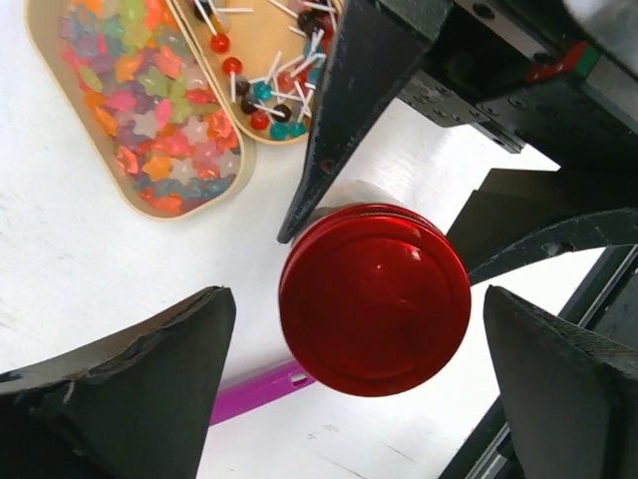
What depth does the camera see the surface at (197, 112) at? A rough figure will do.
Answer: 33 centimeters
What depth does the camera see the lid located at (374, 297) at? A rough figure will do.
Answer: 13 centimeters
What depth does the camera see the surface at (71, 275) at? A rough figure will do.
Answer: 40 centimeters
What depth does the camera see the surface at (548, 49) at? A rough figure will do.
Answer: 10 centimeters
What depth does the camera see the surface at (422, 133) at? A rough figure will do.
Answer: 34 centimeters
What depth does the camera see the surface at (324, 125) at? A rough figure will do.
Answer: 14 centimeters
